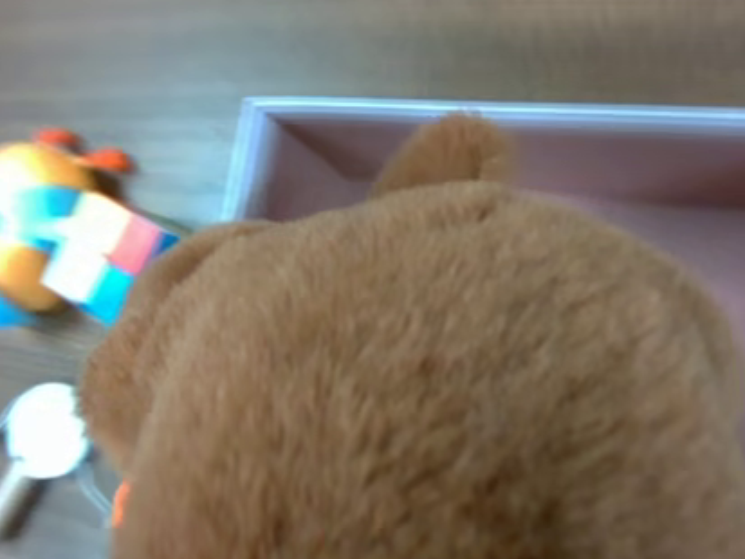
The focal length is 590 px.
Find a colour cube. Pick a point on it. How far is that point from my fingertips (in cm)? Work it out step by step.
Where the fingertips would meet: at (375, 488), depth ≈ 9.5 cm
Colour cube: at (112, 242), depth ≈ 26.7 cm
Forward = object depth - fingertip depth = 26.7 - 9.5 = 17.2 cm
Right of the fingertips ≈ -12.1 cm
Down from the fingertips ≈ -4.9 cm
Straight-line distance = √(forward² + right² + down²) = √(17.2² + (-12.1)² + (-4.9)²) = 21.6 cm
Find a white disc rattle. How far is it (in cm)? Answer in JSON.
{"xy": [47, 444], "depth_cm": 31.3}
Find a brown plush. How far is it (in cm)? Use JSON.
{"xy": [412, 395], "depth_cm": 6.6}
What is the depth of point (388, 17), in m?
0.297
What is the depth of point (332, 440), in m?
0.064
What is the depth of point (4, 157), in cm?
30.0
